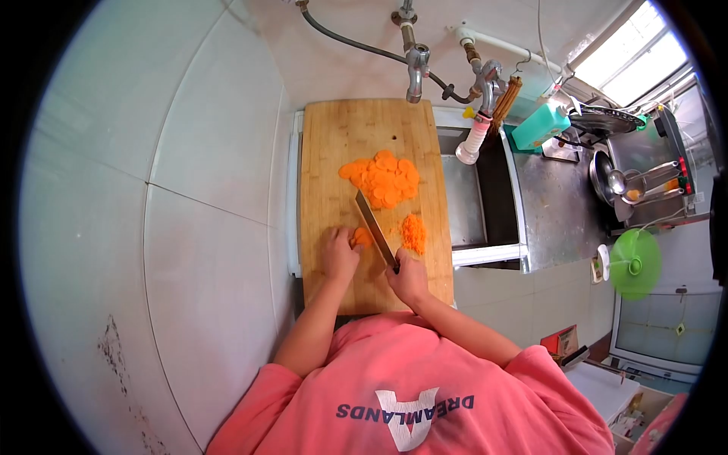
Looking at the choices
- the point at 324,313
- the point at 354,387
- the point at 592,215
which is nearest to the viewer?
the point at 354,387

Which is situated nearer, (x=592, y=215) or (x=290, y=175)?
(x=290, y=175)

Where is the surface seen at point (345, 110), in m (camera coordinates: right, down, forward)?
(-0.081, -0.322, 0.579)

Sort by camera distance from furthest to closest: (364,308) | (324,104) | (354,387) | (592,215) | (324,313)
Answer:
(592,215) > (324,104) > (364,308) > (324,313) > (354,387)

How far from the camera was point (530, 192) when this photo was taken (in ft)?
2.02

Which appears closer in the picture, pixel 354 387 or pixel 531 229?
pixel 354 387

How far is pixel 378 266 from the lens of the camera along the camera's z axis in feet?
1.76

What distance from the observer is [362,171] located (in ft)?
1.74

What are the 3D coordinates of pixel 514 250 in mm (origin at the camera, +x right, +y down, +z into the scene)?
(403, 66, 587)

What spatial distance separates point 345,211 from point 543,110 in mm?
613

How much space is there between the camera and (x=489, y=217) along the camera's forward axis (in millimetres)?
765

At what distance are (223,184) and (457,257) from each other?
0.55 meters

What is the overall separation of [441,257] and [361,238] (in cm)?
19.7

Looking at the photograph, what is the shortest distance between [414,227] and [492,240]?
1.295ft

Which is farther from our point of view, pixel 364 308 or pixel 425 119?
pixel 425 119

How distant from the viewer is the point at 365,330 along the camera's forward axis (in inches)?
16.15

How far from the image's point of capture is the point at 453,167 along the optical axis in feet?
2.77

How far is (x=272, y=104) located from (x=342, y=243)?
1.133 feet

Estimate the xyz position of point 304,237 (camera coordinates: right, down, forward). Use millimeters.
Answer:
(-168, 24, 535)

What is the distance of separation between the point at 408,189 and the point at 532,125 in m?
0.44

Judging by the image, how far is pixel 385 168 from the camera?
53.3 centimetres

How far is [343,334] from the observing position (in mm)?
436

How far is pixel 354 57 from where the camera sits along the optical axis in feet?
1.37
